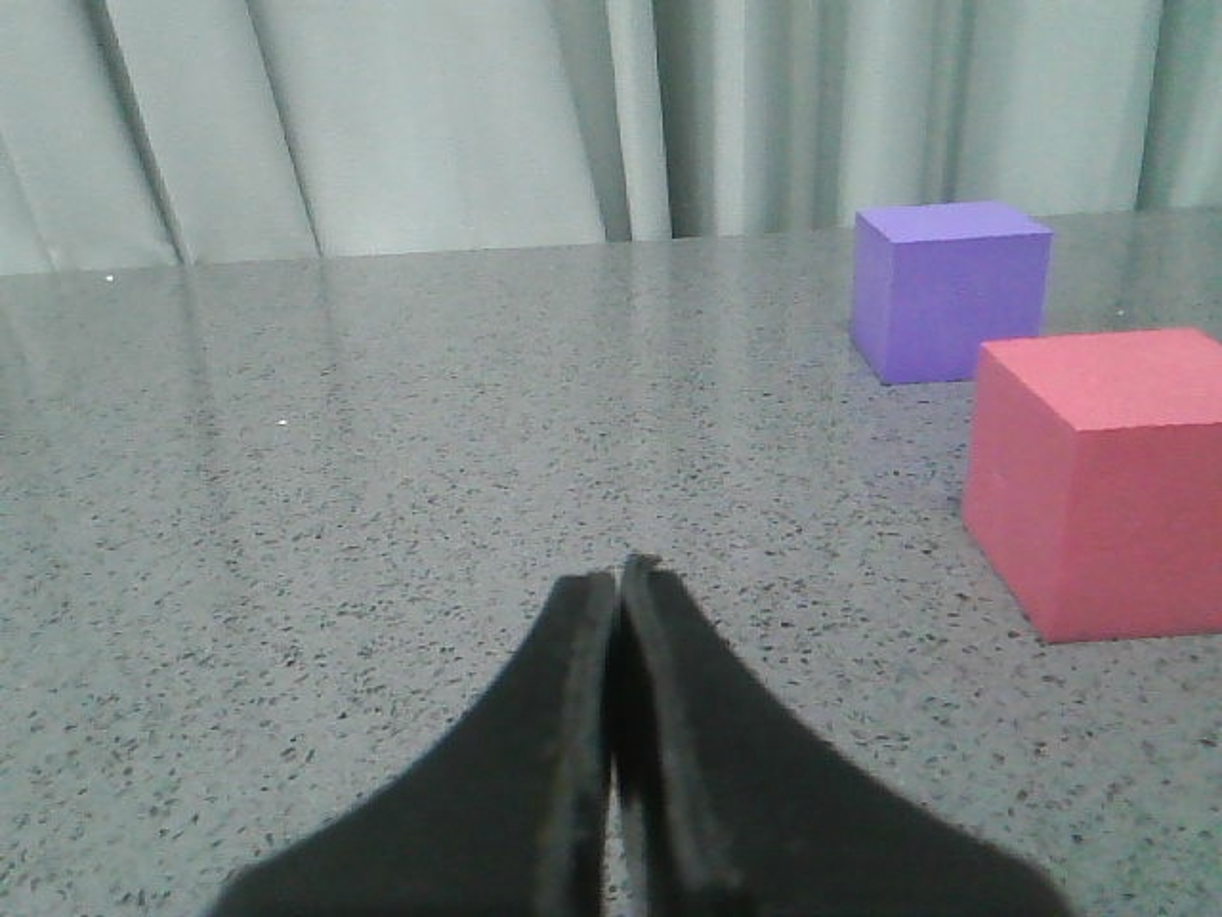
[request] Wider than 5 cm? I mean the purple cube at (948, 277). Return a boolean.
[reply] true
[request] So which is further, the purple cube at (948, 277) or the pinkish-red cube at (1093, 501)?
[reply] the purple cube
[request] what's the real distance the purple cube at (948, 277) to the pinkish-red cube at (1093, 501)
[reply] 166 mm
